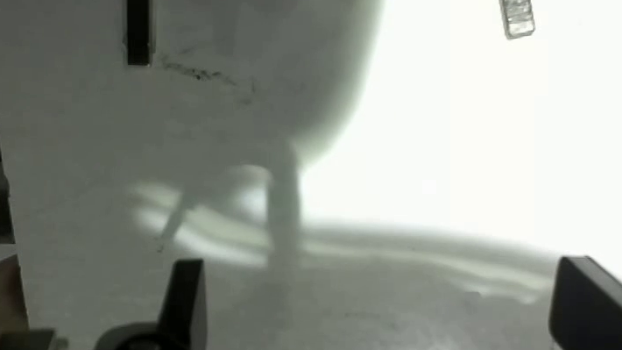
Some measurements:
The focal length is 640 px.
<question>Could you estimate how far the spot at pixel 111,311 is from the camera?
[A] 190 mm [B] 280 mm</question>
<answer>B</answer>
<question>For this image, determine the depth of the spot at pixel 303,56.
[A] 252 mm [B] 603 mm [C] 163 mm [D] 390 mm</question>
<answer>A</answer>
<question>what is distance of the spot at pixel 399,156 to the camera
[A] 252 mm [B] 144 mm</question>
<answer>A</answer>
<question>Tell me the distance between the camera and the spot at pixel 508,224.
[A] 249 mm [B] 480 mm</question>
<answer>A</answer>
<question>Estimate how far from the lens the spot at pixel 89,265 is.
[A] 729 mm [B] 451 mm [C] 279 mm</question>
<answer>C</answer>
